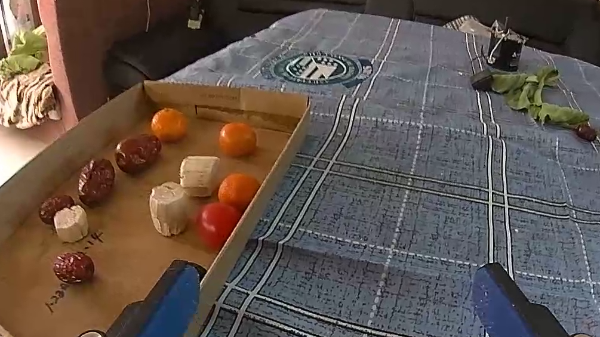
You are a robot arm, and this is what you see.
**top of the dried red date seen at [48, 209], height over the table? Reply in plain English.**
It reaches 0.03 m.

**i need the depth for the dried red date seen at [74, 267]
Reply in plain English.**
That's 0.18 m.

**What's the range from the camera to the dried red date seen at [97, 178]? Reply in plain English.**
Depth: 0.24 m.

